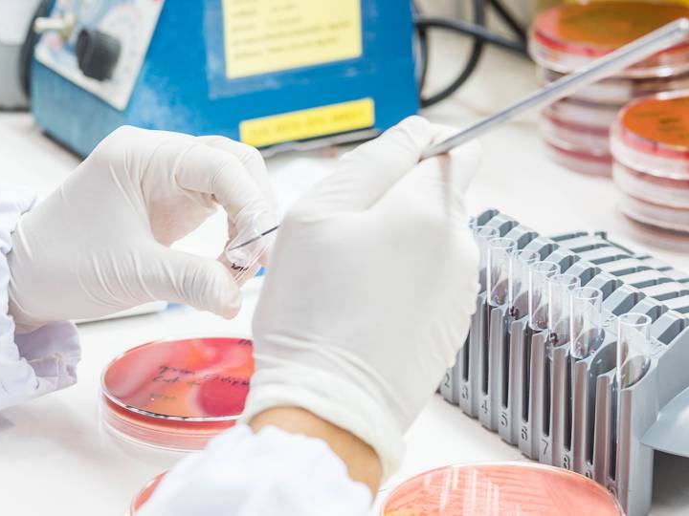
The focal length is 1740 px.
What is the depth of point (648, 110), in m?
1.021
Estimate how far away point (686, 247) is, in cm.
97.9
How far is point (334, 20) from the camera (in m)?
1.084
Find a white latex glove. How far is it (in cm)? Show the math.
Location: (369, 289)
Endpoints: (326, 418), (427, 122)
Size in the image = √((427 - 326)² + (418 - 122)²) = 313 px
Actual size ≈ 12.0 cm
Depth = focal length × actual size / size in the image = 1740 × 12.0 / 313 = 66.7 cm
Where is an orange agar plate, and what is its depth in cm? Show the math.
Location: (176, 391)
Endpoints: (101, 412), (253, 368)
Size in the image = √((253 - 101)² + (412 - 368)²) = 158 px
Actual size ≈ 7.2 cm
Depth = focal length × actual size / size in the image = 1740 × 7.2 / 158 = 79.3 cm
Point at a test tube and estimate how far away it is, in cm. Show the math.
Location: (633, 348)
Endpoints: (628, 386), (636, 313)
Size in the image = √((636 - 628)² + (386 - 313)²) = 73 px
Actual size ≈ 3.0 cm
Depth = focal length × actual size / size in the image = 1740 × 3.0 / 73 = 71.5 cm
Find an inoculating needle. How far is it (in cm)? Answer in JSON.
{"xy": [561, 87], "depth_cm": 62.0}
